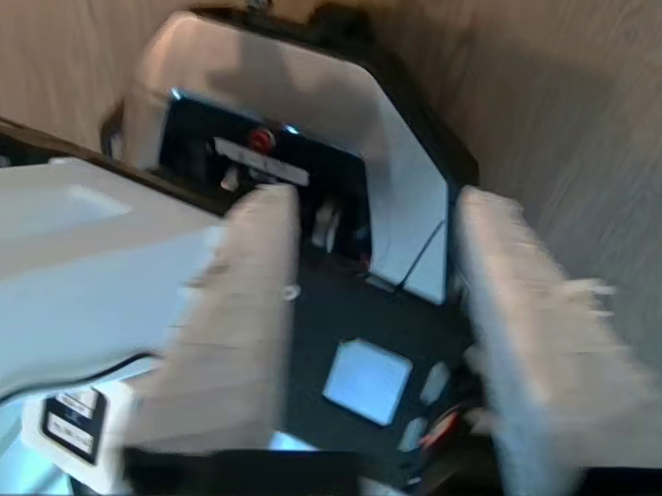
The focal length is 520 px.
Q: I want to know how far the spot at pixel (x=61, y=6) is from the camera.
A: 38.5 in
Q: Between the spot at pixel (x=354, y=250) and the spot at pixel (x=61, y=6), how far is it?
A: 30.8 in
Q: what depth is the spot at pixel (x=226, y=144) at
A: 25.7 in
